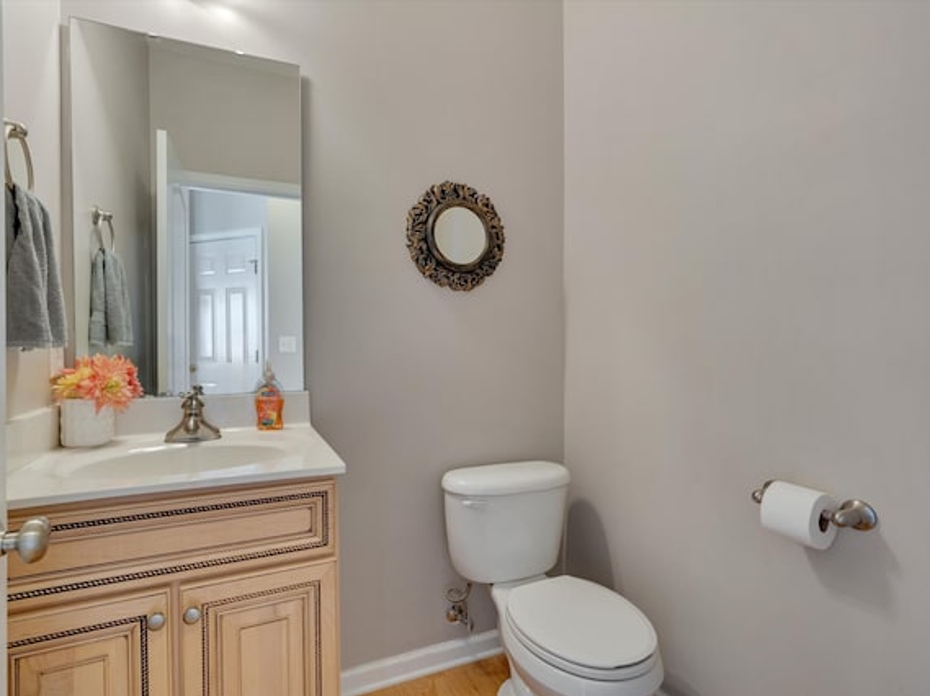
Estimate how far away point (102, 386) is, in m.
1.264
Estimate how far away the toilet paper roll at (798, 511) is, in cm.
108.5
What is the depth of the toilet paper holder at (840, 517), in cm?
104.1
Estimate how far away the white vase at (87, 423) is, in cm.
125.7
